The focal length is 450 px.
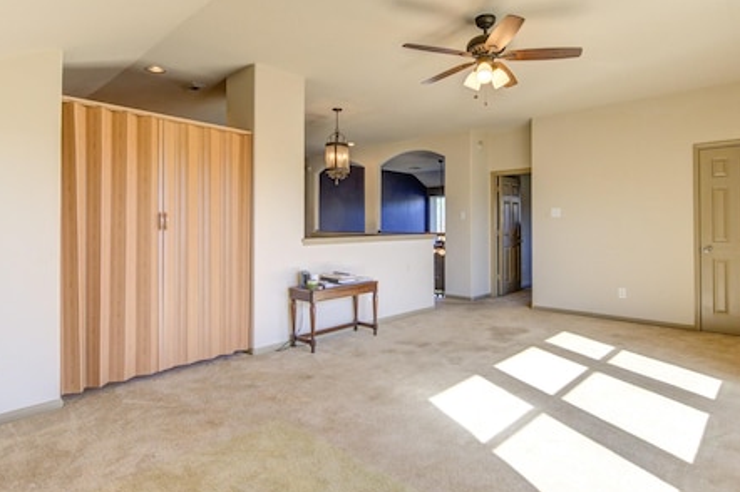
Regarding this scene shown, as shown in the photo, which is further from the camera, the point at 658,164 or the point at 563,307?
the point at 563,307

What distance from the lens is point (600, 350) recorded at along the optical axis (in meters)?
4.15

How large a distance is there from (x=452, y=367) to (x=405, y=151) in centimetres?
478

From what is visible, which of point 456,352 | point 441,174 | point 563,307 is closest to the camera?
point 456,352

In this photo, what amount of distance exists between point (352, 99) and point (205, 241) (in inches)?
96.0

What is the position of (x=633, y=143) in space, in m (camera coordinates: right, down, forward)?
(3.13, -1.23, 5.14)

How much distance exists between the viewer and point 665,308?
506 centimetres

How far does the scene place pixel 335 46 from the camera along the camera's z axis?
3625 mm

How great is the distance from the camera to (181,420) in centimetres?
288

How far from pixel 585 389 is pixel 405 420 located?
4.50 feet

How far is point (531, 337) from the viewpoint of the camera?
4.66 metres

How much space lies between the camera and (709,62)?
3874mm

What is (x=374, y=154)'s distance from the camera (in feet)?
27.2

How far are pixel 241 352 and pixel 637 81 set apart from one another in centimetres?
468

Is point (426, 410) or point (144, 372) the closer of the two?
point (426, 410)

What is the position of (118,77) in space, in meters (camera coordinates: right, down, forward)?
(-2.36, -1.60, 4.25)

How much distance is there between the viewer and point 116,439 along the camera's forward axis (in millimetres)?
2677

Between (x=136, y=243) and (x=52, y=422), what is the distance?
122 cm

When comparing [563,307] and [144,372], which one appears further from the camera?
[563,307]

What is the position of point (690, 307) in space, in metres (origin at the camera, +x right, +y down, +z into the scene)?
(3.52, 0.65, 4.90)

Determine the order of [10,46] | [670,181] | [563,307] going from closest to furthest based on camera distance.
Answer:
[10,46], [670,181], [563,307]

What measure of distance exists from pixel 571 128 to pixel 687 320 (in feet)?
8.47

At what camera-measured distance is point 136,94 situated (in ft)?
15.9
